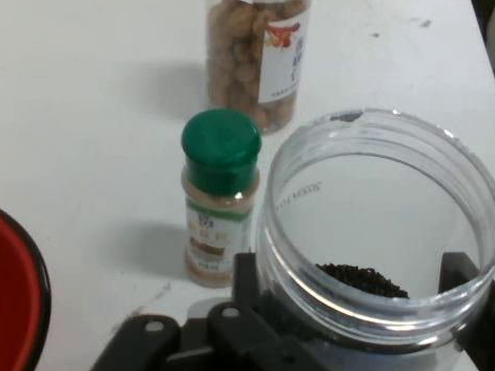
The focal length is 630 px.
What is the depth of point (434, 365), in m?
0.161
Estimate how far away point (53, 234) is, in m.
0.372
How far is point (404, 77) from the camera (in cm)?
48.3
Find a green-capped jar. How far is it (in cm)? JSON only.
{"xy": [220, 138], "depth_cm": 28.2}
